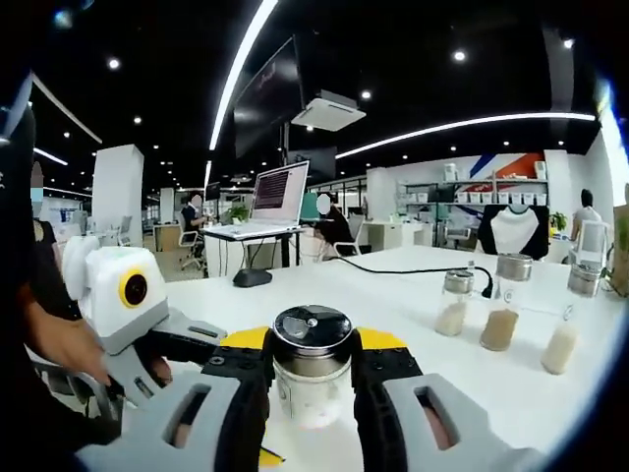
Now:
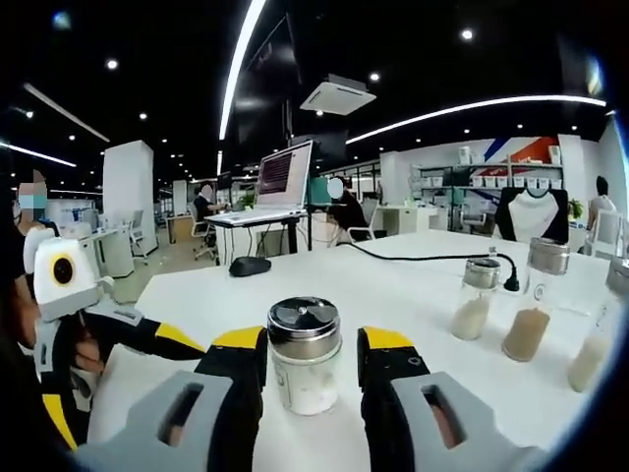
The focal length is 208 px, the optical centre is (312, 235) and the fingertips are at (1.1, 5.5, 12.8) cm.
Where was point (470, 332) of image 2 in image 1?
[451, 330]
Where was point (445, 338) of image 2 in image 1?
[430, 335]
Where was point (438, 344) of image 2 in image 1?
[424, 340]
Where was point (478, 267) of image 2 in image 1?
[454, 277]
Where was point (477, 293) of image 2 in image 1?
[456, 298]
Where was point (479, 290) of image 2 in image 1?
[457, 296]
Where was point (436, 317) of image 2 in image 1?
[422, 318]
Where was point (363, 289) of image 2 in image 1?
[357, 298]
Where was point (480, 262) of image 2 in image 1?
[457, 273]
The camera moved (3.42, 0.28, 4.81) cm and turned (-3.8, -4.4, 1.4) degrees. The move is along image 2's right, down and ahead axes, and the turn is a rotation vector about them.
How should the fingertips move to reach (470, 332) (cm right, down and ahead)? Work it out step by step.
Match in image 1: (451, 330)
Lens distortion: too large to triangulate
Depth ≈ 16.3 cm
Right of the camera ≈ 17.6 cm
Down from the camera ≈ 10.9 cm
Offset = (right, down, depth) − fingertips = (17.6, 10.9, 16.3) − (1.1, 5.5, 12.8) = (16.5, 5.4, 3.5) cm
Between the fingers? no
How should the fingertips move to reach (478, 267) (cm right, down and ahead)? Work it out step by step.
Match in image 1: (454, 277)
Lens distortion: too large to triangulate
Depth ≈ 16.2 cm
Right of the camera ≈ 17.0 cm
Down from the camera ≈ 3.3 cm
Offset = (right, down, depth) − fingertips = (17.0, 3.3, 16.2) − (1.1, 5.5, 12.8) = (15.9, -2.2, 3.4) cm
Between the fingers? no
